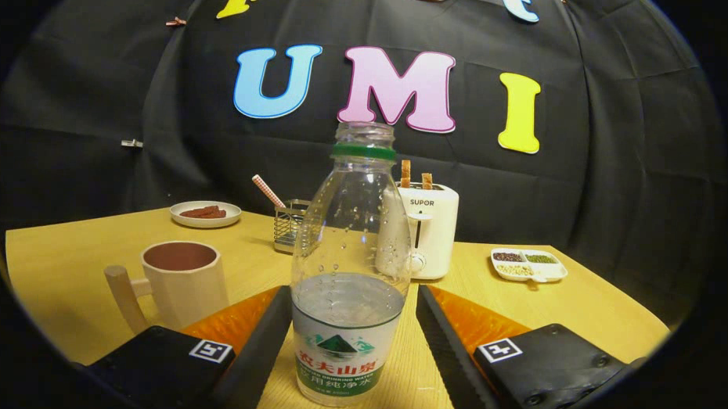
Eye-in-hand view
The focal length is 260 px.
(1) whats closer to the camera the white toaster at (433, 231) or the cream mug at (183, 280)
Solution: cream mug
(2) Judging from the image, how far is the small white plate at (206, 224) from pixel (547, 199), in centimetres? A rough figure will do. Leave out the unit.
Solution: 98
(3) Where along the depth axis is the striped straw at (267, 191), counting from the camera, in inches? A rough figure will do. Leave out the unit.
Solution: 18
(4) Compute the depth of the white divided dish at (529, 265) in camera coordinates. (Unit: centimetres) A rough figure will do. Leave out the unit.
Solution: 42
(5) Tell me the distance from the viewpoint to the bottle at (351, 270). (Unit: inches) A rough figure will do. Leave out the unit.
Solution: 5
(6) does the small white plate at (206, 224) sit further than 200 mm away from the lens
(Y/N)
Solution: Y
